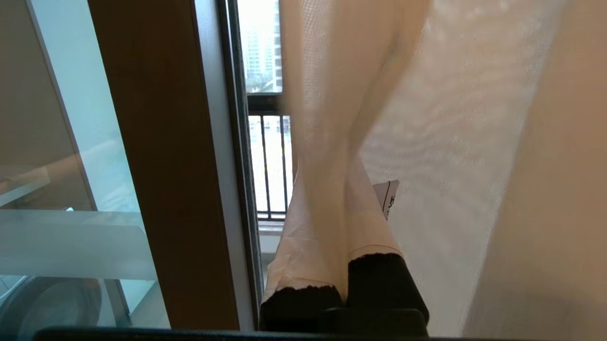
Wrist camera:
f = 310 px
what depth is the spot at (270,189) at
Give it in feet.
6.9 feet
